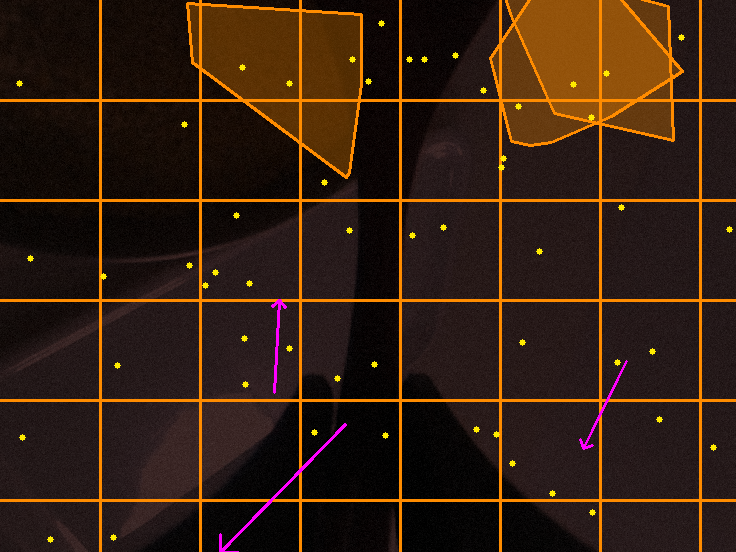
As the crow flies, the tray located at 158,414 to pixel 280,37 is 19.6 centimetres.
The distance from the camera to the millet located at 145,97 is 12.3 centimetres.
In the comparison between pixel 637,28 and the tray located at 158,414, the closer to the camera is the tray located at 158,414.
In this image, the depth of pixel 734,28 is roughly 44.0 centimetres.
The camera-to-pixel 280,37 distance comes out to 14.1 centimetres.
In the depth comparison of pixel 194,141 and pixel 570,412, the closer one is pixel 194,141.
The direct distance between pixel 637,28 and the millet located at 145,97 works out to 35.2 centimetres.
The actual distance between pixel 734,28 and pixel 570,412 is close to 54.7 centimetres.
